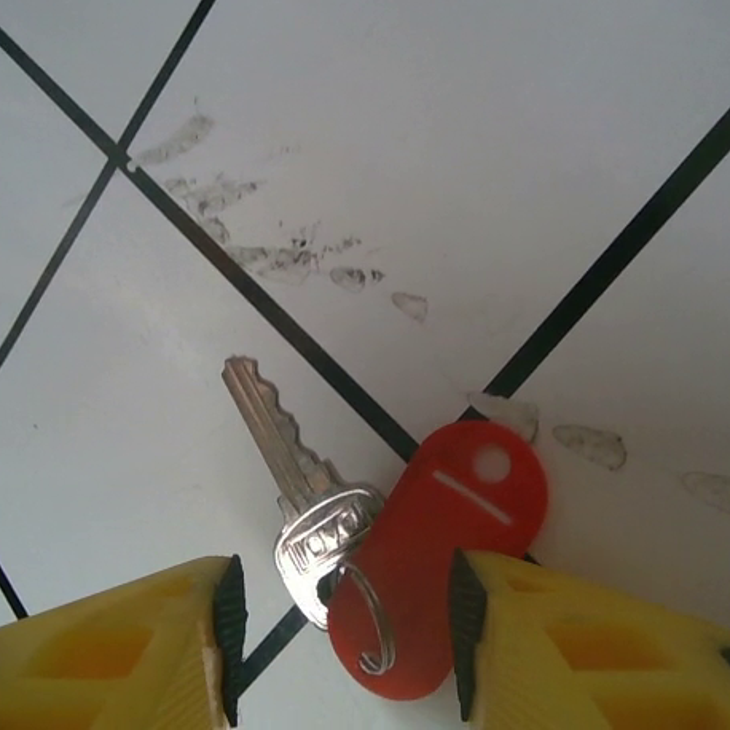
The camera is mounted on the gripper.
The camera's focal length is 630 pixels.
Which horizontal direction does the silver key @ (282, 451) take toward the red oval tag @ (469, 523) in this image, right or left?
right

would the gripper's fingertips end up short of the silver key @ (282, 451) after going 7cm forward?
nope

